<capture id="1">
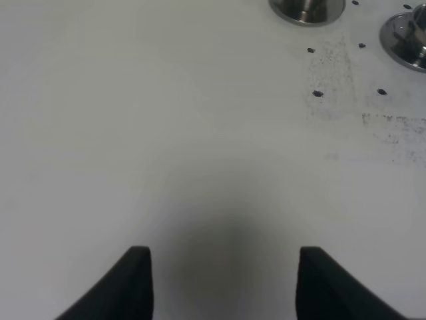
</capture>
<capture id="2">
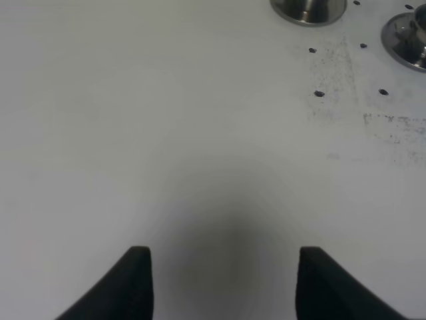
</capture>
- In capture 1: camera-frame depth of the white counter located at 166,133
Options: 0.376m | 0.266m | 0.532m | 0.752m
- 0.376m
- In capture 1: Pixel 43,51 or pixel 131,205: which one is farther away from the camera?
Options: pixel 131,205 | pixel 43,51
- pixel 43,51
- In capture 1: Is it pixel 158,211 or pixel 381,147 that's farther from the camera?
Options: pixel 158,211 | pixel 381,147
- pixel 381,147
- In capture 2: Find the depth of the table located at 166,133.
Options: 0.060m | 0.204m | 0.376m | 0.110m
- 0.376m
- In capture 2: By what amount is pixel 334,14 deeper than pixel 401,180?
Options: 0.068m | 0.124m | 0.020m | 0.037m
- 0.124m
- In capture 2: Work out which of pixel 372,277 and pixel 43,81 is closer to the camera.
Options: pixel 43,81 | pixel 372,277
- pixel 372,277
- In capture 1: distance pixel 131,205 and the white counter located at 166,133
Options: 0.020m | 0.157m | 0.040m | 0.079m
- 0.079m
